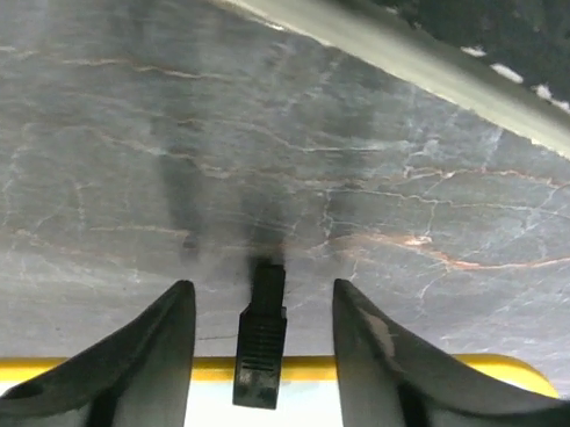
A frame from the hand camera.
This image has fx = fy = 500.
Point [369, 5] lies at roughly 6.9 cm from the camera.
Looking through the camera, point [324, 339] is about 22.1 cm away.
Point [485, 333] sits 21.6 cm from the camera.
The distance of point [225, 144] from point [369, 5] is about 3.8 cm.
